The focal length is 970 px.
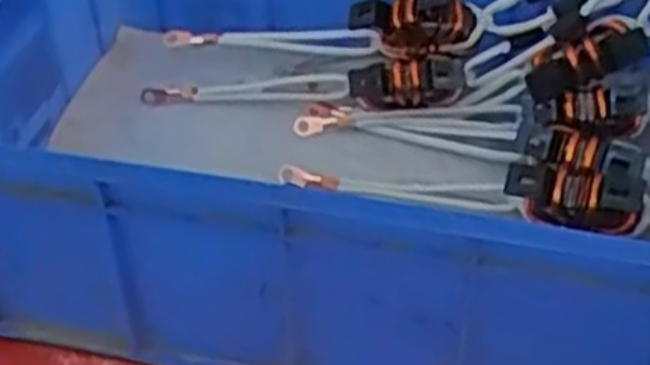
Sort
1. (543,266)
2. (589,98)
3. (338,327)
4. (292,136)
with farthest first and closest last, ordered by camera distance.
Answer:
(292,136) > (589,98) > (338,327) > (543,266)

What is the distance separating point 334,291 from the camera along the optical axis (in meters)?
0.64

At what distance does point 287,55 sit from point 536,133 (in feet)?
0.93

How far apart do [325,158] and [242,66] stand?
137 millimetres

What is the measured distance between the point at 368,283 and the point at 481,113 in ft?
1.03

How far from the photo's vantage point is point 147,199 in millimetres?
622

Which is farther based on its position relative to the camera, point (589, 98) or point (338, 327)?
point (589, 98)

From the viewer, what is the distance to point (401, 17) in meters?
0.87

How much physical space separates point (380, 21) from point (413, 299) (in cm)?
36.5

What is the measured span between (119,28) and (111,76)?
6.0 cm

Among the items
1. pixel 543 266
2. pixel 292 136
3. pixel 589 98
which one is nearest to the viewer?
pixel 543 266

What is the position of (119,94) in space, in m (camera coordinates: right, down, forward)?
(-0.209, -0.090, 0.983)

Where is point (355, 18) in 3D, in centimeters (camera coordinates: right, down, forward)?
(2.9, -15.6, 92.4)

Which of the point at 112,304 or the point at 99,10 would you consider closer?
the point at 112,304

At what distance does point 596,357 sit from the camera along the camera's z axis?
0.62 metres

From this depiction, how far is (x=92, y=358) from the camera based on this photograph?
73.2cm

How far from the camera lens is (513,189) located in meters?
0.75

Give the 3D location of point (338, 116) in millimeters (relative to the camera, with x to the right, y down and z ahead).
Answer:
(13, -63, 929)

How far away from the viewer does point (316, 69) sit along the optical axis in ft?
3.13

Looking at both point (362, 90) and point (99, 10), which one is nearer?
point (362, 90)

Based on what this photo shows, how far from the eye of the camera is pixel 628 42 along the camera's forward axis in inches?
32.42

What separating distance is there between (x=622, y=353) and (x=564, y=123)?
0.898 ft

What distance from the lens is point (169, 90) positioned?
3.157 ft
